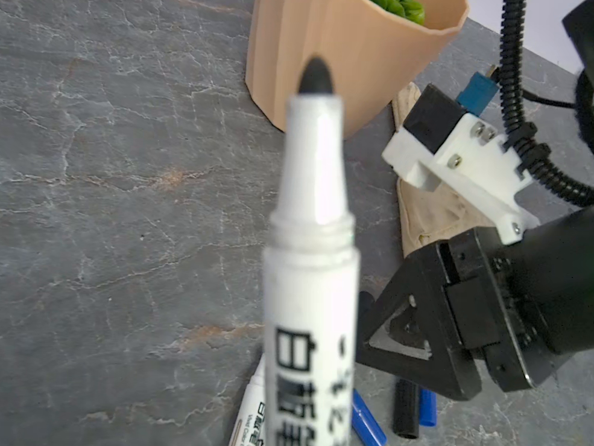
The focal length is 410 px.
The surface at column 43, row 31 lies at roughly 28.3 centimetres from the camera.
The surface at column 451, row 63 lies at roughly 51.3 centimetres from the camera.
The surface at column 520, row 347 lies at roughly 16.4 centimetres from the camera.
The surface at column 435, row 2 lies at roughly 31.2 centimetres from the camera.
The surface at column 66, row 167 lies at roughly 24.4 centimetres from the camera.
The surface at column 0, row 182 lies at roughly 22.4 centimetres from the camera.
